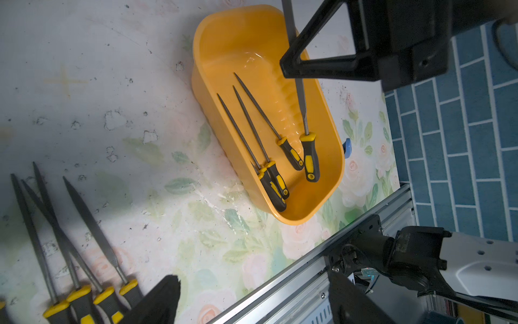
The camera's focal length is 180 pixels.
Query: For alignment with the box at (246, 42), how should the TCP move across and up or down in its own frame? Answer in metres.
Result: left by 0.011 metres, up by 0.123 metres
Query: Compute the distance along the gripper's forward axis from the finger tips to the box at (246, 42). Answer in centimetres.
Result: 24.2 centimetres
